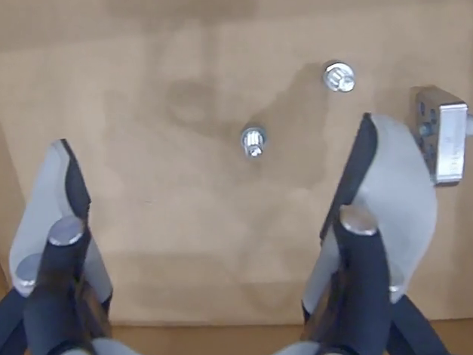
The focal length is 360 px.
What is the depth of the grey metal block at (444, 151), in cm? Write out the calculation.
Real span ≈ 3.9 cm
Opposite edges: (441, 89), (447, 186)
Apparent span = sqrt((447 - 441)^2 + (186 - 89)^2) = 97 px
Distance = focal length * real span / apparent span = 360 * 3.9 / 97 = 14.5 cm
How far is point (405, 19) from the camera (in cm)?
14.9
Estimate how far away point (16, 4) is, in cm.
16.2
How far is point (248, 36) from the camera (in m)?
0.157
